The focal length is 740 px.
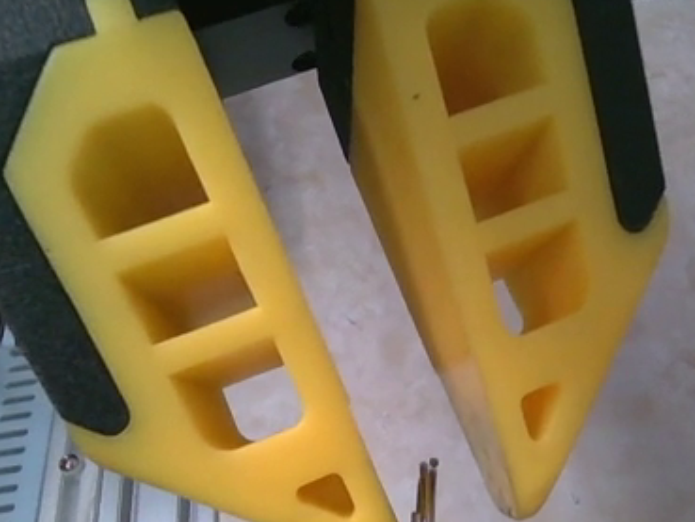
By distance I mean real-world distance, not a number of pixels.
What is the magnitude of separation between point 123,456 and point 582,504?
315 mm

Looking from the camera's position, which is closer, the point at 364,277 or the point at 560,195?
the point at 560,195

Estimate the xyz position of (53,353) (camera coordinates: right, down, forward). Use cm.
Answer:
(-2.8, 0.9, 7.4)

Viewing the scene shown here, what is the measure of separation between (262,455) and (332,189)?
437mm

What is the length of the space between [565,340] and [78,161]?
0.175 ft

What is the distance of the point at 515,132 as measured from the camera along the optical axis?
0.258 ft

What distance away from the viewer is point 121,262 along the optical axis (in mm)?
73

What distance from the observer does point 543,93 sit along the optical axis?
0.254 ft

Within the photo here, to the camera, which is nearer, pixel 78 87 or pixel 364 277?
pixel 78 87

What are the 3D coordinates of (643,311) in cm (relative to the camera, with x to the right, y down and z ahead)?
(17.1, 2.9, 41.5)

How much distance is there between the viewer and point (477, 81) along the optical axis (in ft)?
0.285

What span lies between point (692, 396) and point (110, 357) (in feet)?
1.213

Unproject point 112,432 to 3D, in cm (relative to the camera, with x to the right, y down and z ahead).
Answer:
(-2.4, 1.7, 7.5)

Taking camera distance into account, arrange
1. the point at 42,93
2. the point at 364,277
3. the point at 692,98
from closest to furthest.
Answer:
the point at 42,93 < the point at 364,277 < the point at 692,98

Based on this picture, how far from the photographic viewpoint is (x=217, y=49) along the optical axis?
11.7cm

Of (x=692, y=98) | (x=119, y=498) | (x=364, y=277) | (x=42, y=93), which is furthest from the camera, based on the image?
(x=692, y=98)

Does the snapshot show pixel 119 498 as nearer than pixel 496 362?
No

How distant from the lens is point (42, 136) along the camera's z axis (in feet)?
0.234

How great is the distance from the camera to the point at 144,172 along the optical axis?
81 millimetres

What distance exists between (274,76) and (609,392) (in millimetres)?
312

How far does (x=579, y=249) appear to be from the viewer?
0.267 ft

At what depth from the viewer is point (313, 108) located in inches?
22.52
